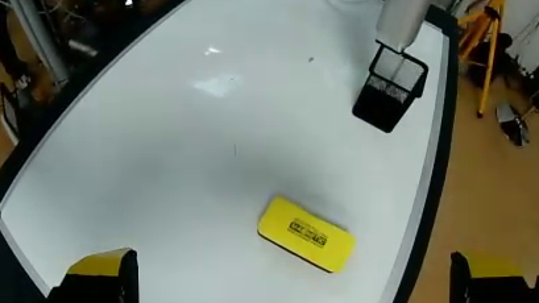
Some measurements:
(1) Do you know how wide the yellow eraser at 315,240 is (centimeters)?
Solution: 5.0 cm
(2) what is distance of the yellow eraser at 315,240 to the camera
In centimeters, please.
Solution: 29.8 cm
